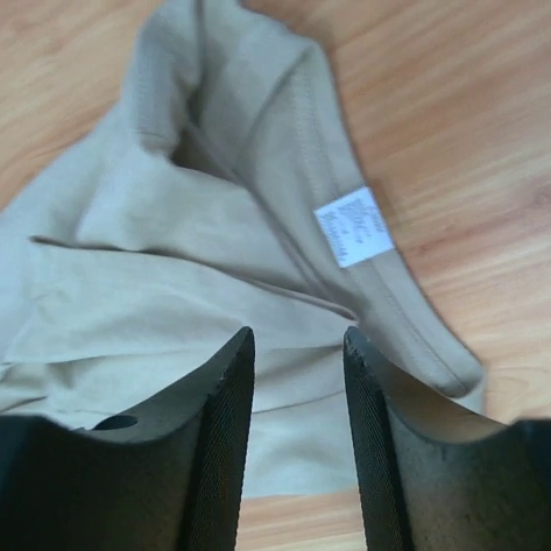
Q1. Give your best guess for how wide the small white label is. (Unit: centimeters) Reply in plain English.
A1. Just about 2.8 cm.

